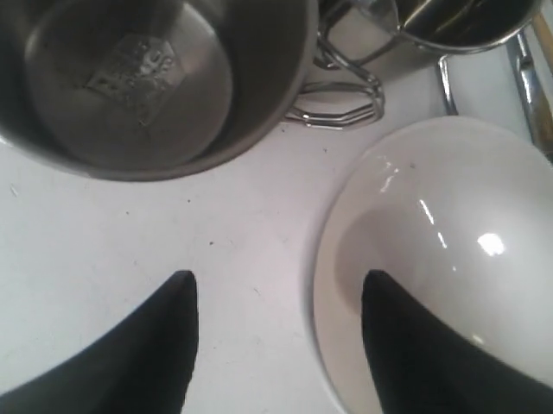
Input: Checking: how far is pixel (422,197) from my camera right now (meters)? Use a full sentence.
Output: Looking through the camera, pixel (422,197) is about 0.202 meters away.
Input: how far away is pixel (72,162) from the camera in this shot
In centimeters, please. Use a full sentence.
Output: In camera coordinates, pixel (72,162) has a depth of 8.9 centimeters.
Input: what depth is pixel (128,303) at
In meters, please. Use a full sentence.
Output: Measured from the camera, pixel (128,303) is 0.160 meters away.
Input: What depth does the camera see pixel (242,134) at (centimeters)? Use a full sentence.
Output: The depth of pixel (242,134) is 11.2 centimeters.
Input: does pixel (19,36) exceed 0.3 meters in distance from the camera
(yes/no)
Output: no
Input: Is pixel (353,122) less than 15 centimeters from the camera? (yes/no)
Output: no
